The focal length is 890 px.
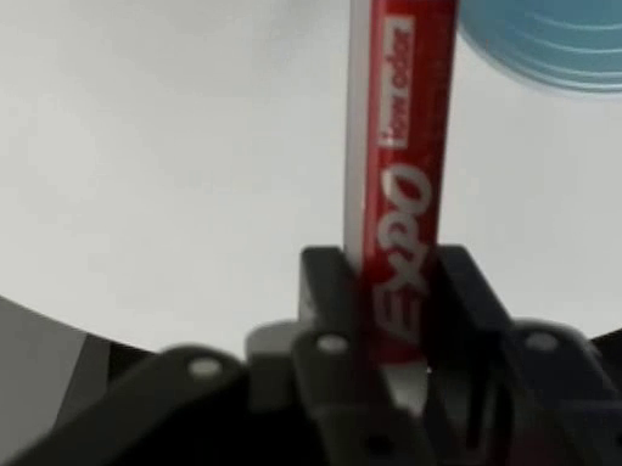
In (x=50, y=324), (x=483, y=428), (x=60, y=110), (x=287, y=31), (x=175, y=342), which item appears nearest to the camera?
(x=483, y=428)

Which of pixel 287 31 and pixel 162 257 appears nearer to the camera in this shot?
pixel 287 31

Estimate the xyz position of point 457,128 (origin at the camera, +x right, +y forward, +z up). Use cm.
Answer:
(6.8, 42.7, 4.9)

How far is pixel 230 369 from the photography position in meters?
0.120

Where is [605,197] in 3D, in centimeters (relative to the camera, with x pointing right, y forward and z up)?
(14.1, 44.9, 1.7)

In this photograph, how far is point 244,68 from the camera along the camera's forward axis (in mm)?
415

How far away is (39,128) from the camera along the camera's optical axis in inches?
17.78

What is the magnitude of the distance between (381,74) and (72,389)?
1252 millimetres

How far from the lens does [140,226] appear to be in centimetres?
49.5

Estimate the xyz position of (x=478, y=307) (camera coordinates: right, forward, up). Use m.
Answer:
(0.027, 0.147, -0.012)

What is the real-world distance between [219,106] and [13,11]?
107 millimetres

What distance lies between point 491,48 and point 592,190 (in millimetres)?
203

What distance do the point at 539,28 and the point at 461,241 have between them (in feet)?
0.685

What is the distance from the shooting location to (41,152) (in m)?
0.463

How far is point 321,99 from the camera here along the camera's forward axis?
0.423 metres

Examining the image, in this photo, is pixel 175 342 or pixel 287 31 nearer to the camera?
pixel 287 31

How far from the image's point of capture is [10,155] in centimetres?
46.7

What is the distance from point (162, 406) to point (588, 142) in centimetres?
35.4

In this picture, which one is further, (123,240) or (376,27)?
(123,240)

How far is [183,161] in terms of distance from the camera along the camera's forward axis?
0.458 meters

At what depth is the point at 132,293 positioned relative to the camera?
536mm

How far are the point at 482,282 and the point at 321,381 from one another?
46 mm

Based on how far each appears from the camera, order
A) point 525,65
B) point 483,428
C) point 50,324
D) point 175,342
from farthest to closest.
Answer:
point 50,324
point 175,342
point 525,65
point 483,428
